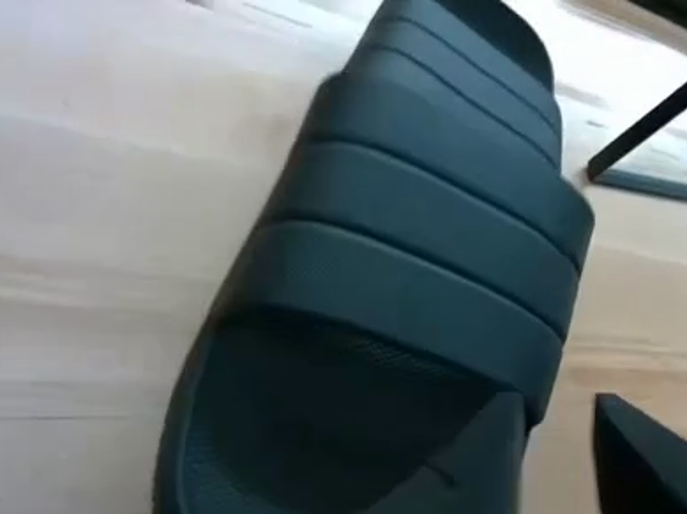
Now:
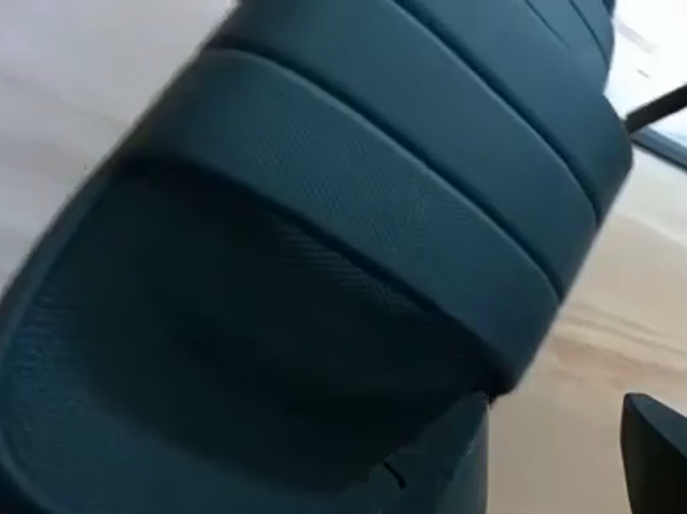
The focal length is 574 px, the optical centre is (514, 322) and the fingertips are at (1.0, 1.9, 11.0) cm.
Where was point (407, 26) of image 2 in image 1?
[400, 169]
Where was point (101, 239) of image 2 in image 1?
[219, 376]
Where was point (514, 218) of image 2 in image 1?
[512, 287]
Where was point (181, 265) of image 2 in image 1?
[276, 380]
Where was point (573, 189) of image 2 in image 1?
[552, 253]
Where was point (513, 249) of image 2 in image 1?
[516, 311]
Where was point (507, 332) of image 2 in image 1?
[525, 375]
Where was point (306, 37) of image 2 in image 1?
[330, 199]
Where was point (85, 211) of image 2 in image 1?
[205, 360]
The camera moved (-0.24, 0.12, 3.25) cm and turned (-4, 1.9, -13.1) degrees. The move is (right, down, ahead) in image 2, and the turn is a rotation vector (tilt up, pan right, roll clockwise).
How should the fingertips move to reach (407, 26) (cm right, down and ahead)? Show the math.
Same point in image 1: (400, 169)
Lens distortion: small
Without the rotation = (400, 169) rotated by (4, -1.9, 13.1) degrees = (421, 99)
Disparity in y = 99 - 26 = 73 px
Pixels from centre = 99 - 322 = -223 px
Depth = (focal length * move down - pixels from centre * move ahead) / disparity = (574 * 0.12 - (-223) * 3.25) / 73 = (68.88 - (-724.75)) / 73 = 793.63 / 73 = 10.9 cm
Right of the camera = (x - centre x) * depth / focal length = (407 - 514) * 10.9 / 574 = -2.0 cm
Down from the camera = (y - centre y) * depth / focal length = (26 - 322) * 10.9 / 574 = -5.6 cm
From the fingertips = (right, down, depth) - fingertips = (-2.0, -5.6, 10.9) - (1.0, 1.9, 11.0) = (-3.0, -7.5, -0.1) cm
Between the fingers? no
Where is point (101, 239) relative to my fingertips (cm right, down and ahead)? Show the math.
Same point in image 1: (219, 376)
Lens distortion: small
Without the rotation = (219, 376) rotated by (4, -1.9, 13.1) degrees = (195, 265)
Disparity in x = 195 - 101 = 94 px
Pixels from centre = 195 - 514 = -319 px
Depth = (focal length * move right - pixels from centre * move ahead) / disparity = (574 * (-0.24) - (-319) * 3.25) / 94 = (-137.76 - (-1036.75)) / 94 = 898.99 / 94 = 9.6 cm
Right of the camera = (x - centre x) * depth / focal length = (101 - 514) * 9.6 / 574 = -6.9 cm
Down from the camera = (y - centre y) * depth / focal length = (239 - 322) * 9.6 / 574 = -1.4 cm
From the fingertips = (right, down, depth) - fingertips = (-6.9, -1.4, 9.6) - (1.0, 1.9, 11.0) = (-7.9, -3.3, -1.4) cm
Between the fingers? no
